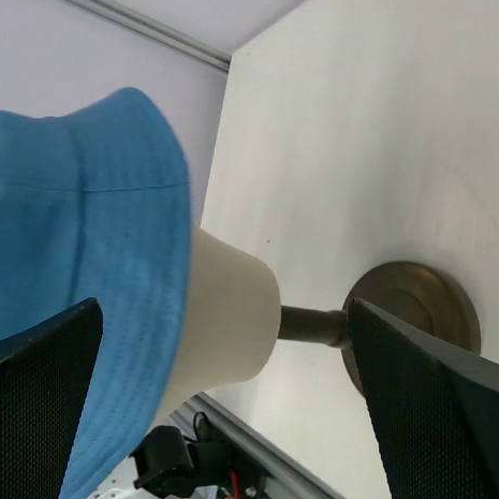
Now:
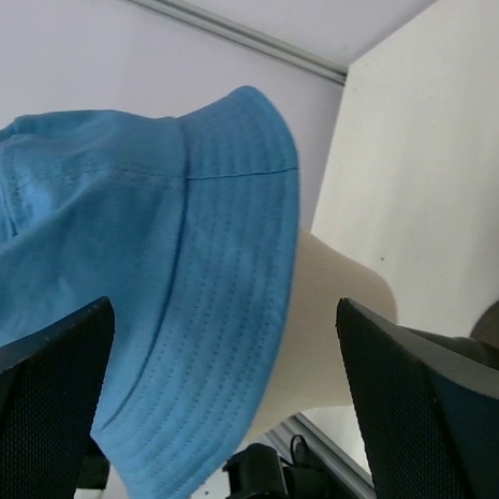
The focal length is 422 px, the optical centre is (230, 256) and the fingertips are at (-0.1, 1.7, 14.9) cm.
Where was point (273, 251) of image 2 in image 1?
[169, 261]
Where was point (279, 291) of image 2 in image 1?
[176, 298]
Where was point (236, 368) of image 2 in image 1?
[138, 370]
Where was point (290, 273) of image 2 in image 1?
[185, 281]
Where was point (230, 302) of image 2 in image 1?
[130, 310]
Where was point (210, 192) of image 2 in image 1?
[106, 206]
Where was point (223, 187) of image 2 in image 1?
[119, 200]
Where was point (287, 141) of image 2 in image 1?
[177, 153]
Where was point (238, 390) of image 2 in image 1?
[141, 389]
